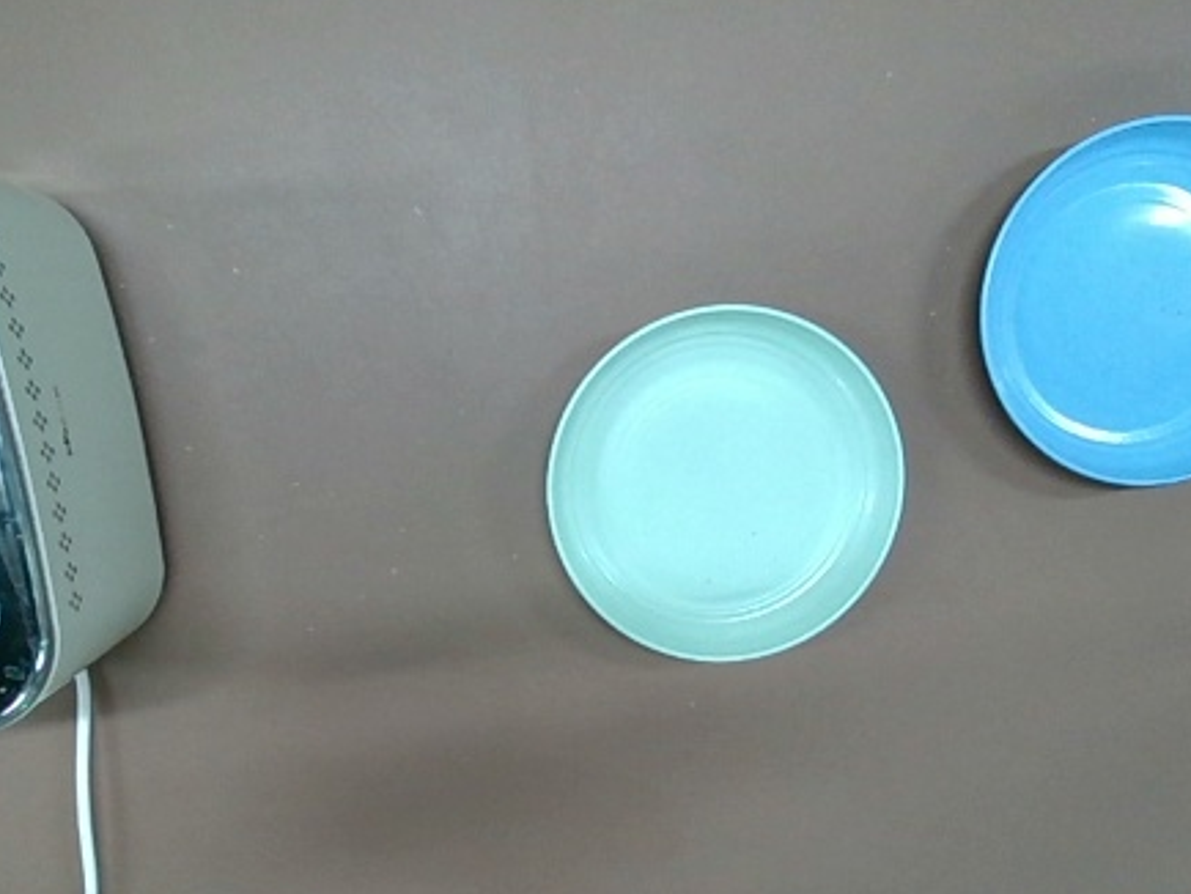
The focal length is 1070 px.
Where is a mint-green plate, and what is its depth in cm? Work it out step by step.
Position in the image: (725, 478)
Edges: (547, 482), (901, 482)
Size in pixels = 901 - 547 = 354 px
Real size ≈ 20.0 cm
Depth = focal length · real size / size in pixels = 1070 · 20.0 / 354 = 60.5 cm
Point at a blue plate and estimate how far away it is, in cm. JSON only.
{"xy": [1159, 305], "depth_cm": 59.6}
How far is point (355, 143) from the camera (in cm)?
57.6
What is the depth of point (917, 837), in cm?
65.2
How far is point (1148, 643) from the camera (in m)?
0.636
